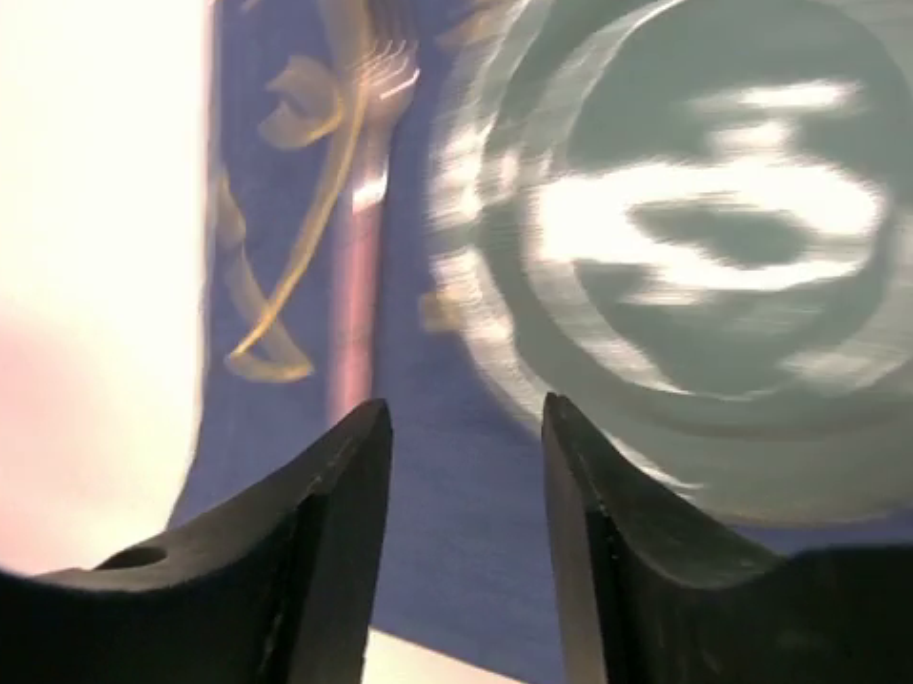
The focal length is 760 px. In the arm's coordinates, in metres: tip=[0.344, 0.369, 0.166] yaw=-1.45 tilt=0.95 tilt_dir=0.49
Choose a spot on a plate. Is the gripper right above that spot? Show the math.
Plate: pixel (767, 185)
Where the gripper would land: (649, 367)
Offset right in the image ≈ 0.041 m
Offset up in the image ≈ 0.061 m
Image right, in the arm's axes = (cos(yaw), sin(yaw)) = (cos(-1.45), sin(-1.45)) = (0.121, -0.993)
Image up, in the arm's axes = (-sin(yaw), cos(yaw)) = (0.993, 0.121)
Move = offset right × image right + offset up × image up = 0.041 × (0.121, -0.993) + 0.061 × (0.993, 0.121) = (0.066, -0.033) m
Target = tip + move = (0.344, 0.369) + (0.066, -0.033) = (0.410, 0.336) m
Length of the move = √(0.066² + (-0.033)²) = 0.074 m
Lined up (within 0.02 m)? 0.074 ≥ 0.02, so no
